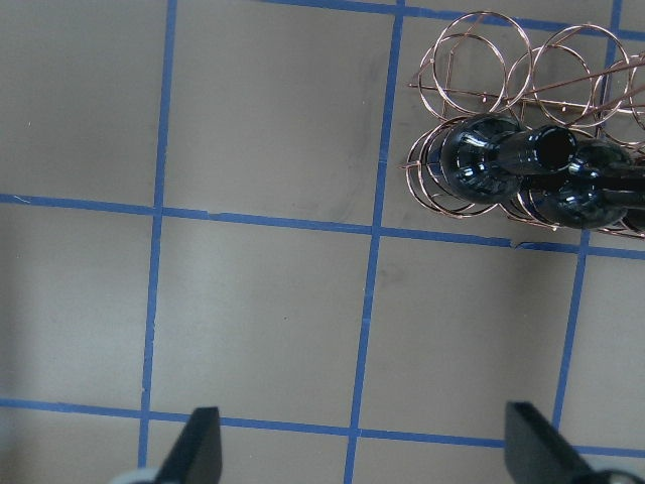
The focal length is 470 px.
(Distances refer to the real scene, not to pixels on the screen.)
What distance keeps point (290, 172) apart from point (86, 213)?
23.2 cm

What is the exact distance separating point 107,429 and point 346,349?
11.68 inches

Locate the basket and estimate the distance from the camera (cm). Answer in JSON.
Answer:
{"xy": [503, 89], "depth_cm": 46.6}

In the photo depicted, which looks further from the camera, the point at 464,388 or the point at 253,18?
the point at 464,388

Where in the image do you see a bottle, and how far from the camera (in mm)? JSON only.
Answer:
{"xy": [495, 162], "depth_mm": 322}

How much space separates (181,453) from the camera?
116 mm

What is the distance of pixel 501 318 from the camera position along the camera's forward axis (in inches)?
21.23

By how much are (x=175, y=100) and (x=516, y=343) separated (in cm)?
47.0

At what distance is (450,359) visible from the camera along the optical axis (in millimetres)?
544

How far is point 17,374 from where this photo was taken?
54.2 centimetres

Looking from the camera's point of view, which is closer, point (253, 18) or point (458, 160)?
point (458, 160)

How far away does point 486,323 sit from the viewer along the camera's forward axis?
21.25 inches

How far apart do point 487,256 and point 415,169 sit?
0.421ft

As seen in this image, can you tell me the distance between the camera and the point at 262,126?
1.677ft

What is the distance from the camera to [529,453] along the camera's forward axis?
128 mm

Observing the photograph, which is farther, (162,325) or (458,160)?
(162,325)

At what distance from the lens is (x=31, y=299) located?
1.745ft

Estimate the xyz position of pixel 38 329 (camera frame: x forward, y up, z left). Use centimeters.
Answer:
(53.6, -10.0, 32.8)

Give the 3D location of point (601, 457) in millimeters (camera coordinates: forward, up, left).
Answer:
(560, -259, -333)
